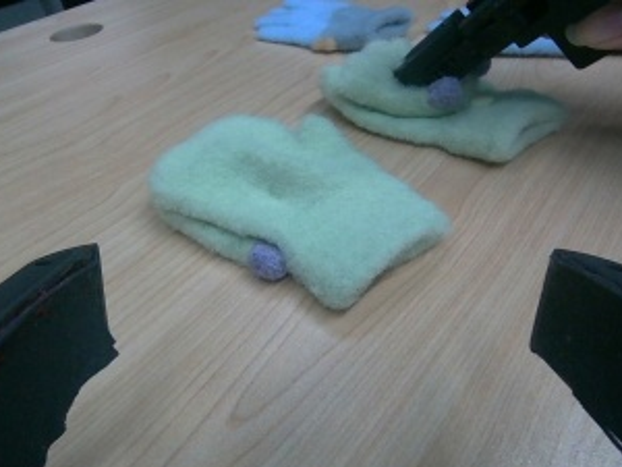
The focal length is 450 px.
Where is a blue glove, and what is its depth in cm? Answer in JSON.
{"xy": [318, 25], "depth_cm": 34.4}
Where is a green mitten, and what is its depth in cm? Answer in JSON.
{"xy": [260, 183], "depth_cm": 18.4}
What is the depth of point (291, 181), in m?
0.183
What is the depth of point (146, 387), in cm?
14.2
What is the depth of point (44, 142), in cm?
26.9
